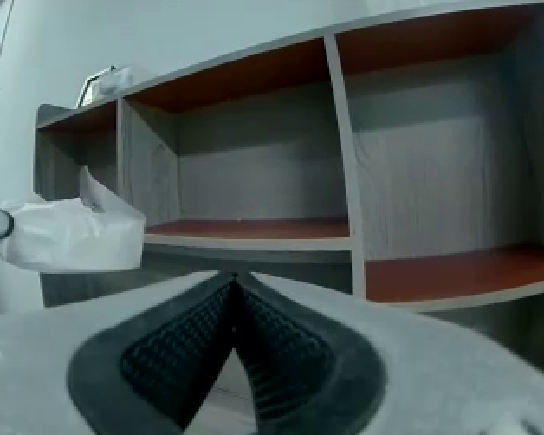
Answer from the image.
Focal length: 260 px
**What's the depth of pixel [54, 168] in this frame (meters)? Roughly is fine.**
approximately 0.47 meters

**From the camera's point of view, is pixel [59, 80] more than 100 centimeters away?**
no

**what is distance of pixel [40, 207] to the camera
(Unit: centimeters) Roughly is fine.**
approximately 18 centimeters

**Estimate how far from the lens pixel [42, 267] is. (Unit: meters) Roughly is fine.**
approximately 0.18 meters

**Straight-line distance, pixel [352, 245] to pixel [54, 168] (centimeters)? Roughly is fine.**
approximately 62 centimeters

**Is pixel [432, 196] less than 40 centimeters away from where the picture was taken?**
yes

